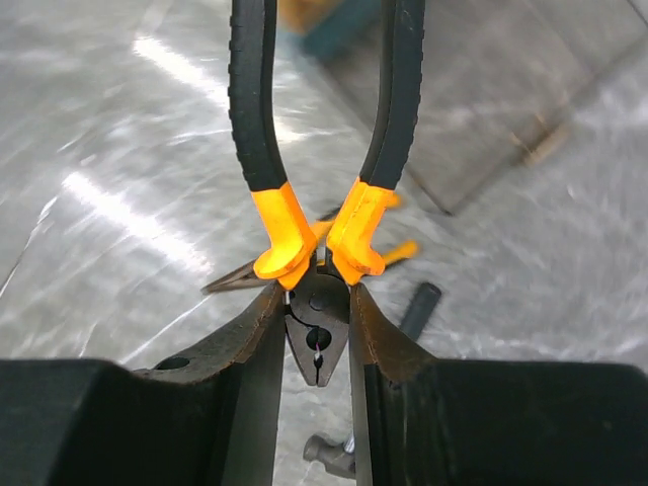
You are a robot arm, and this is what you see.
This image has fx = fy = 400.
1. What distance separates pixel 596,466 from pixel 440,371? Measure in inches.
0.5 inches
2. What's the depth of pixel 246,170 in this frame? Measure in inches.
4.5 inches
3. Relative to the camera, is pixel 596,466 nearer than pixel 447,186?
yes
